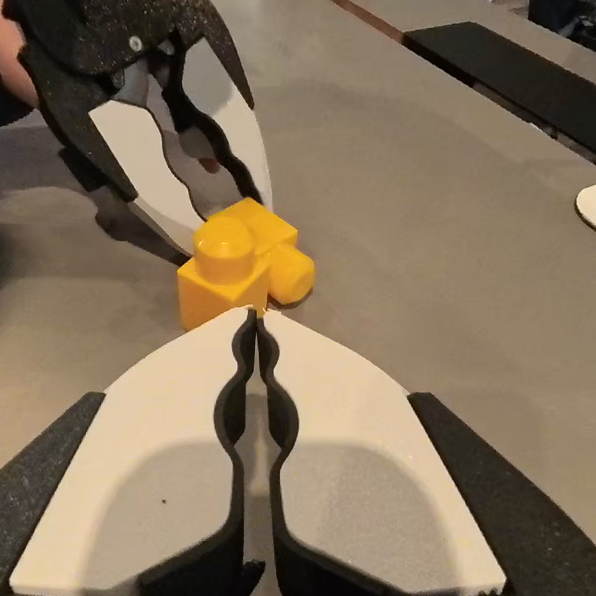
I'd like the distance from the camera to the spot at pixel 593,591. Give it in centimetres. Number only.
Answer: 6.2
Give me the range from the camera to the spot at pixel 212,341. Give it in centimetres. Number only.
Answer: 10.8
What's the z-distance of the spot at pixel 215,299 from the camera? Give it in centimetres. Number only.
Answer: 22.5
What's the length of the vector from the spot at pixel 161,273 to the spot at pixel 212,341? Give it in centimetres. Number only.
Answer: 18.4
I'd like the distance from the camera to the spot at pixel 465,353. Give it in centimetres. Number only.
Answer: 26.4
